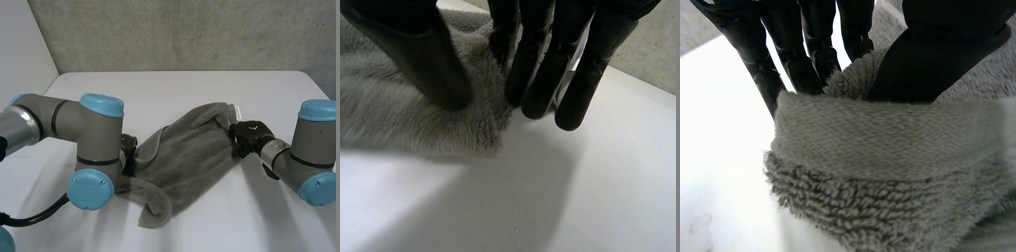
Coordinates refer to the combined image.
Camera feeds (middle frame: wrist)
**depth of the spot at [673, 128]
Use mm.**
318 mm

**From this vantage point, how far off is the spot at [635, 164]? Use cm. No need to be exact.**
24 cm

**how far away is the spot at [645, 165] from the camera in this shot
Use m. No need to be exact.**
0.24 m

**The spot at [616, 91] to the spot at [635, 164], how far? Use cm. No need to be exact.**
20 cm

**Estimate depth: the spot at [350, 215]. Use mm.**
142 mm

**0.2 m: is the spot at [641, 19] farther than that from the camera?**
yes

